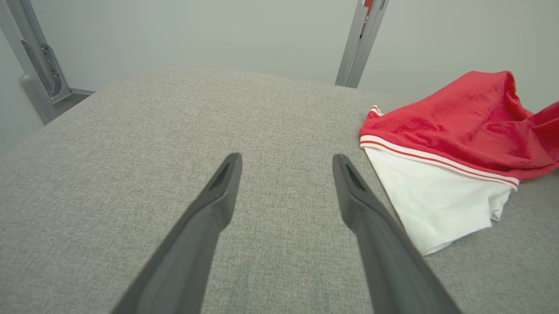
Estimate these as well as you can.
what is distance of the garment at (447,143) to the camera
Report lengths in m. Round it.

Approximately 0.24 meters.

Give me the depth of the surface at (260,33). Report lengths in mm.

Approximately 632 millimeters.

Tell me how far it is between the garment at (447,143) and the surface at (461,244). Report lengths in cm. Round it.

Approximately 11 centimeters.

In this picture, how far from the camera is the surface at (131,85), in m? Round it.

Approximately 0.32 meters.

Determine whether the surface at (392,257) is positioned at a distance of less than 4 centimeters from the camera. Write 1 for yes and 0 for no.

0

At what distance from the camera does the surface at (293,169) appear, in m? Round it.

Approximately 0.22 meters.

